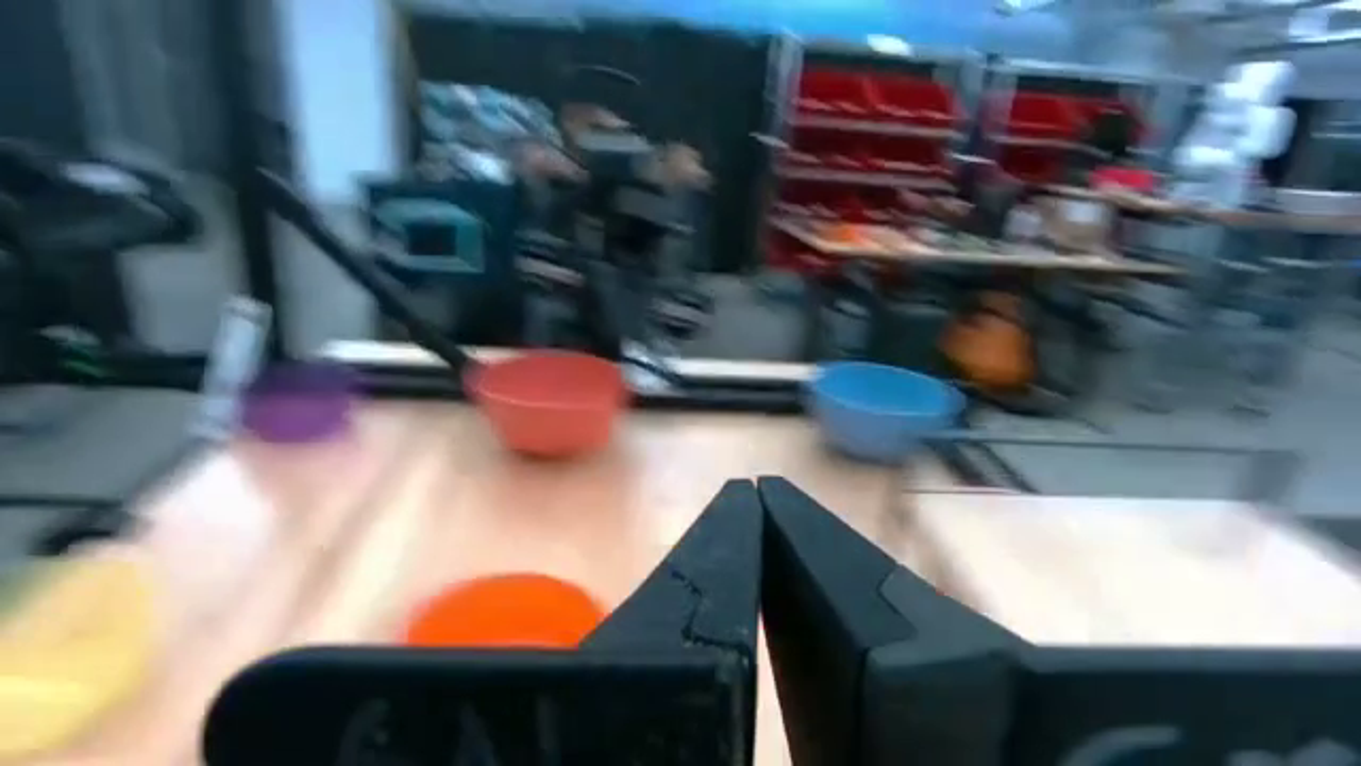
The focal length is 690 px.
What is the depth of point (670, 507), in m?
0.59
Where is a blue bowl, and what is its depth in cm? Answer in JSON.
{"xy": [881, 390], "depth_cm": 76.5}
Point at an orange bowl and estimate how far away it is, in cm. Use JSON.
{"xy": [502, 609], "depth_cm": 41.7}
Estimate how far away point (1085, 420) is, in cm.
296.0
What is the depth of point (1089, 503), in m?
0.34
